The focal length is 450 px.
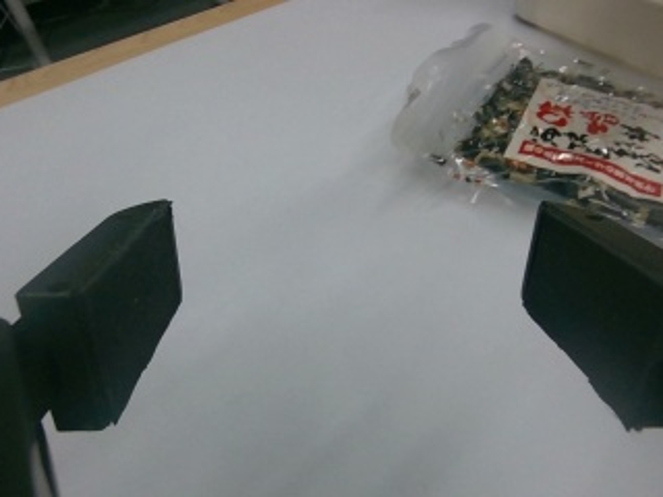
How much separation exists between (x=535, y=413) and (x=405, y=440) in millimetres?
57

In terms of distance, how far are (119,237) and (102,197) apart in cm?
20.9

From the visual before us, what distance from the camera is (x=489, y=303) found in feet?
0.729

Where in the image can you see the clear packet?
[614, 135]

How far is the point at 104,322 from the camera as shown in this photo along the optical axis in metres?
0.071

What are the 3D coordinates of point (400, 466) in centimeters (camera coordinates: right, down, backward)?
(2.7, 8.6, -17.6)

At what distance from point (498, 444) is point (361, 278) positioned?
9.6cm

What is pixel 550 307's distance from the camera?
0.095 m

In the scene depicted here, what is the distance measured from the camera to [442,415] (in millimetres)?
188

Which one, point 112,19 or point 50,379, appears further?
point 112,19

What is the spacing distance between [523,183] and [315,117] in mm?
144

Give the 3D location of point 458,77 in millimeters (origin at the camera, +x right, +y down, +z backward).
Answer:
(90, -121, -320)

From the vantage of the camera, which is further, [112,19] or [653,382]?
[112,19]

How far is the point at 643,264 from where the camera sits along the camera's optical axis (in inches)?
2.95

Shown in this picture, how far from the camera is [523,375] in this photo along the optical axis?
0.654ft

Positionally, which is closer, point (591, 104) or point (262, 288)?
point (262, 288)

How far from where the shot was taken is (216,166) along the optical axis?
283 millimetres

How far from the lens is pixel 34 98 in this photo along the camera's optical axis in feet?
1.078
